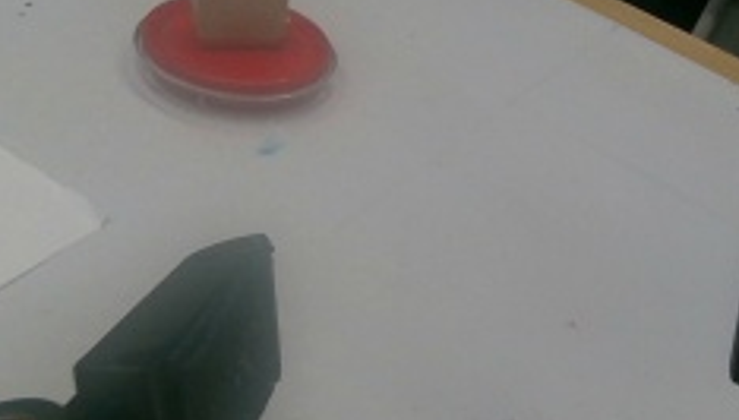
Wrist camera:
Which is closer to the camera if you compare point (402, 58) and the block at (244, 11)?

the block at (244, 11)

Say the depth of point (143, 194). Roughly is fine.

24 centimetres

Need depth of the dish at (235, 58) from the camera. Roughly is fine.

29 centimetres

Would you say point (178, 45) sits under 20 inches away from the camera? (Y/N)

Y

